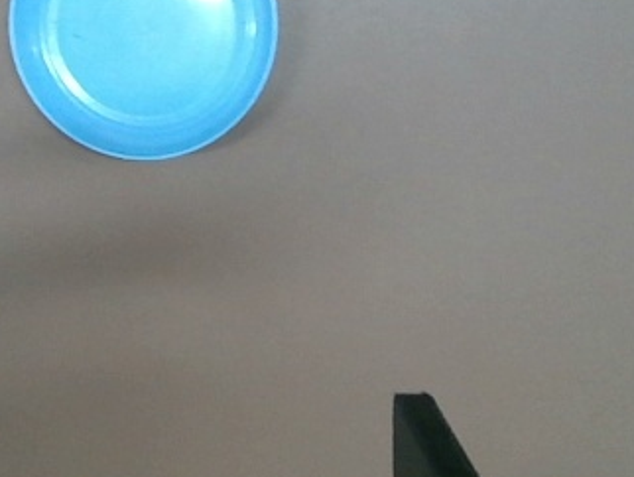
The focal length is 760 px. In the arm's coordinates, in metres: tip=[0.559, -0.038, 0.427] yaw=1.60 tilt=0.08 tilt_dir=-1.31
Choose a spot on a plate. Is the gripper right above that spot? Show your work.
Plate: at (142, 8)
Going straight down, the gripper lands at: (243, 134)
Error right in the picture ≈ -0.074 m
Error up in the picture ≈ 0.096 m
Picture right, in the arm's axes = (cos(yaw), sin(yaw)) = (cos(1.60), sin(1.60)) = (-0.029, 1.000)
Picture up, in the arm's axes = (-sin(yaw), cos(yaw)) = (-1.000, -0.029)
Move = error right × picture right + error up × picture up = -0.074 × (-0.029, 1.000) + 0.096 × (-1.000, -0.029) = (-0.094, -0.077) m
Goal = tip + move = (0.559, -0.038) + (-0.094, -0.077) = (0.465, -0.115) m
Distance to move = √((-0.094)² + (-0.077)²) = 0.122 m
Lined up (within 0.02 m)? 0.122 ≥ 0.02, so no
